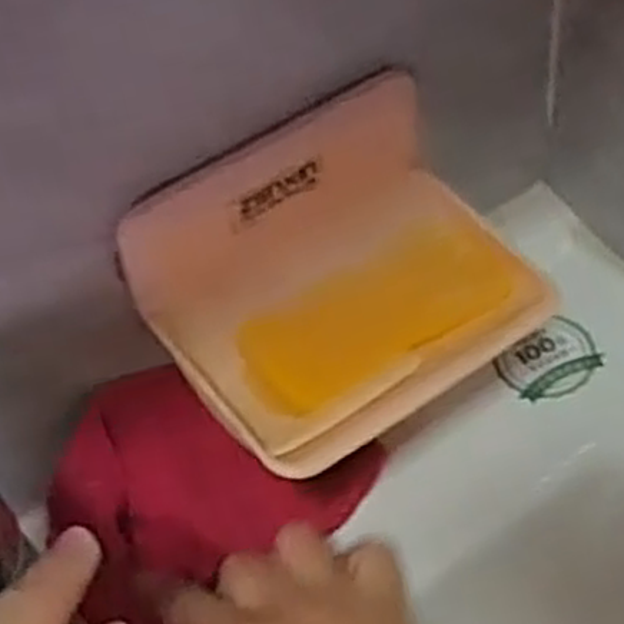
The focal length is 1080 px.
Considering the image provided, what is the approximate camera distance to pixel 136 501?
41.0 cm

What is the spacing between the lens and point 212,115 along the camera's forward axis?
0.374 meters

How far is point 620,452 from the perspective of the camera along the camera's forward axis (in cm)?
45.5

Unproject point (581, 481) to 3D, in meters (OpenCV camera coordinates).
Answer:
(0.117, 0.074, 0.463)

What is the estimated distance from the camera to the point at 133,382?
41.6 centimetres

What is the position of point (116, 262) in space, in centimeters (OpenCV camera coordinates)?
(-6.7, -1.6, 38.1)

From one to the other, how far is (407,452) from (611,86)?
0.176 metres

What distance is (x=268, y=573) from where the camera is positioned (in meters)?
0.390

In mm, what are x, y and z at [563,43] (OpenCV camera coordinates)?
(103, -109, 456)

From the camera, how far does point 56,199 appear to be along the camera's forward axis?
1.165 feet

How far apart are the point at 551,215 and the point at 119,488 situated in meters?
0.244

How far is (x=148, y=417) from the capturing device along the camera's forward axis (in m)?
0.416

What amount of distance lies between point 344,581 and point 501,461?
11.8 centimetres

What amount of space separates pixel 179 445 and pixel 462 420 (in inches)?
5.23

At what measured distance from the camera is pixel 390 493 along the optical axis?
1.592 feet

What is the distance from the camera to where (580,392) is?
465 millimetres
